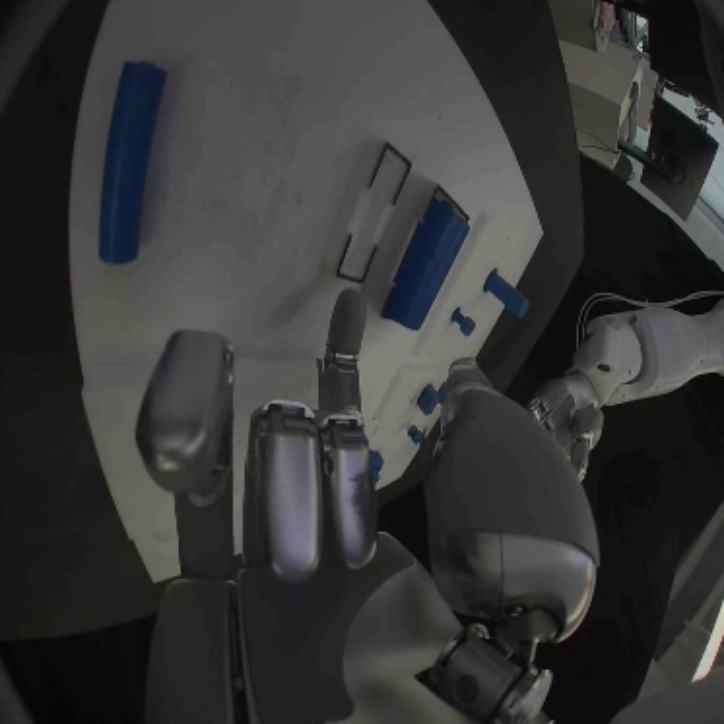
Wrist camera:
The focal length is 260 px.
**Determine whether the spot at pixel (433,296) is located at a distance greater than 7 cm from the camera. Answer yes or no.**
Yes.

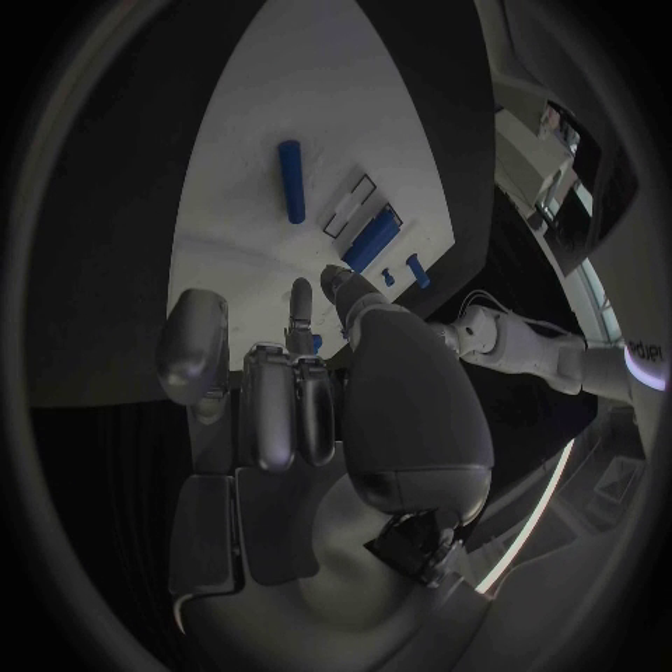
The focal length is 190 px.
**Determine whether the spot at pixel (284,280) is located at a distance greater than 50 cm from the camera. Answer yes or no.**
No.

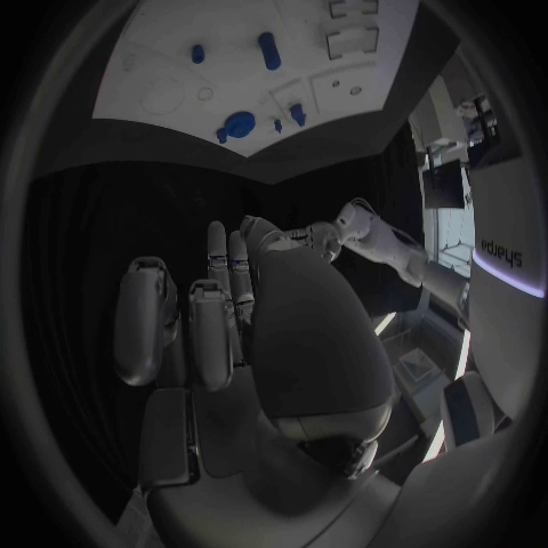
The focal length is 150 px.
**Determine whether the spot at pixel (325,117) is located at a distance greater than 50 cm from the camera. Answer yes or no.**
No.

